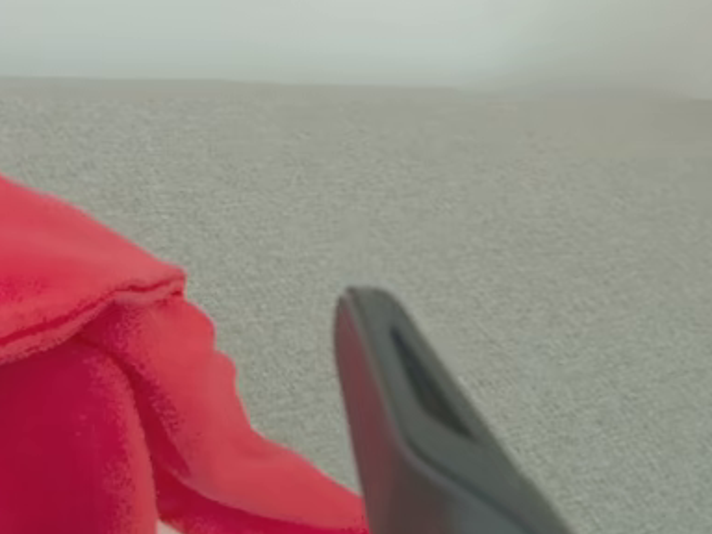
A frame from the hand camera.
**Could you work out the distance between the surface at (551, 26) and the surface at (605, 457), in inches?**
Estimated: 17.2 inches.

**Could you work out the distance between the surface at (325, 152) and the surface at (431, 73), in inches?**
Estimated: 11.2 inches.

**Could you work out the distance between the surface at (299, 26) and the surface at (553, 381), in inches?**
Estimated: 12.8 inches.

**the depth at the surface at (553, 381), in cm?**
Approximately 37.9 centimeters.

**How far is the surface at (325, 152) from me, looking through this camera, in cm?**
About 42.8 centimeters from the camera.

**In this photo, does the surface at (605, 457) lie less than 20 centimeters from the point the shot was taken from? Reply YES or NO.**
NO

